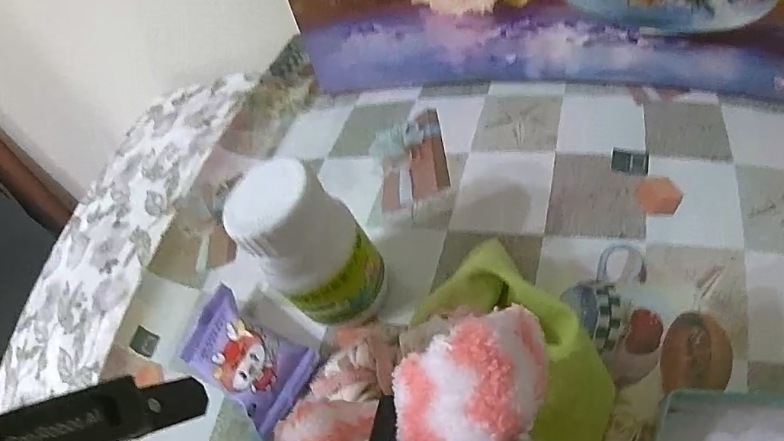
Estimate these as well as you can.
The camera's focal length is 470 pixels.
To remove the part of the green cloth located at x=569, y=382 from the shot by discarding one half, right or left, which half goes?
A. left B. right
B
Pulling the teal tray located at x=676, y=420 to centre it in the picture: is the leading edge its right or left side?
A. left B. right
A
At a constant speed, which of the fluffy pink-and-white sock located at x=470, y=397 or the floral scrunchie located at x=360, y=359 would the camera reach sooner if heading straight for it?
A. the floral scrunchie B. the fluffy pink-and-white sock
B
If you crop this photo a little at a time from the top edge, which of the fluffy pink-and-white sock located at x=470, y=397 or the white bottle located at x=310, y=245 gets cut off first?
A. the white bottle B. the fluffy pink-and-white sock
A
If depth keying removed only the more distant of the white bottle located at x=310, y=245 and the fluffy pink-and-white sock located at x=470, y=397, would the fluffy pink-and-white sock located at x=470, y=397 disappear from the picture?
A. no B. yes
A
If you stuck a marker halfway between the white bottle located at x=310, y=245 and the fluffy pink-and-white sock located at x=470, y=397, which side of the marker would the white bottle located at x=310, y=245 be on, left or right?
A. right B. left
B
